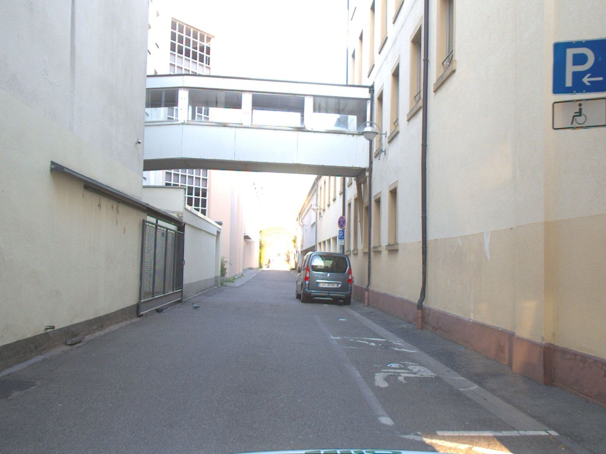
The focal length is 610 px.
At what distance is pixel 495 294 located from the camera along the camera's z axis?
28.3 feet

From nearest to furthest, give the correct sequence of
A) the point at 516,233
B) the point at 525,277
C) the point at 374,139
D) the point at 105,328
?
the point at 525,277, the point at 516,233, the point at 105,328, the point at 374,139

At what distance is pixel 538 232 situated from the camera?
23.1 feet

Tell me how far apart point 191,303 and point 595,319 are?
592 inches

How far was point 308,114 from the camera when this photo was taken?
20.7 metres

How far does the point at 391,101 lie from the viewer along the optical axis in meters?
17.7

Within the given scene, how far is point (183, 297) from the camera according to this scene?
18890 mm

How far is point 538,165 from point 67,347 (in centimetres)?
666

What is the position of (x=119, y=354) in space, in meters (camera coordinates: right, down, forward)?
(-2.57, 1.70, 8.65)

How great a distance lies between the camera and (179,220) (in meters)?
19.1

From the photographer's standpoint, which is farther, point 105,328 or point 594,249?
point 105,328

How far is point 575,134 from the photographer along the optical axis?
15.7 ft

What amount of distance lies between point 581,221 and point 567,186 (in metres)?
0.51

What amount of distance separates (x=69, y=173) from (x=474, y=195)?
6.11 meters

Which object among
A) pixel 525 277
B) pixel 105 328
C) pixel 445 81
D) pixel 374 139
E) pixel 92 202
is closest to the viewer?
pixel 525 277

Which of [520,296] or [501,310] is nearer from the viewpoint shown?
[520,296]

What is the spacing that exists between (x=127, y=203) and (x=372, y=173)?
10492mm

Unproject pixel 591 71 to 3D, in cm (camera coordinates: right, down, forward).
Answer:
(225, -116, 469)

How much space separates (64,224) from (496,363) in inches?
245

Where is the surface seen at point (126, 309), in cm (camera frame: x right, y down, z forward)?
(-343, 153, 1202)

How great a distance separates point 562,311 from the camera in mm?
6582

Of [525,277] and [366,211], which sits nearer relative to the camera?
[525,277]

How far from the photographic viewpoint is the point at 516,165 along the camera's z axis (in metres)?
8.02
